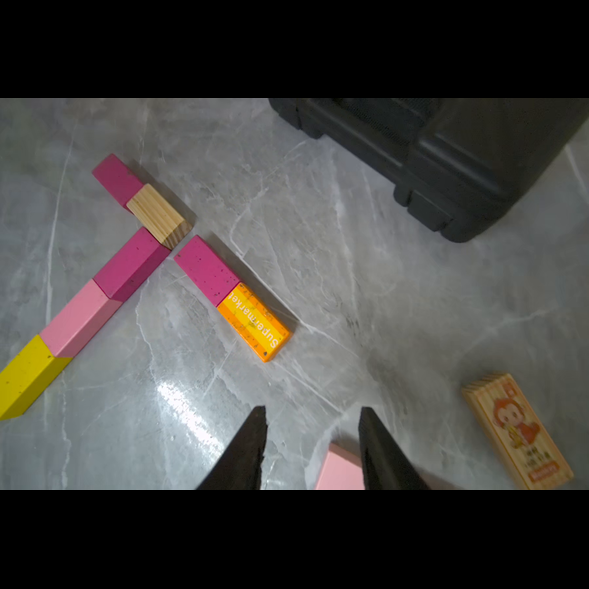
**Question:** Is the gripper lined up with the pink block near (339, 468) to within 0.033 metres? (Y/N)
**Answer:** N

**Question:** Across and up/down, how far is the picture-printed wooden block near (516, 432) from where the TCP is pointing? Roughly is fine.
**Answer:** right 0.13 metres and down 0.05 metres

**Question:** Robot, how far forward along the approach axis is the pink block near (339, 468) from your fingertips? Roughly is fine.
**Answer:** 0.02 metres

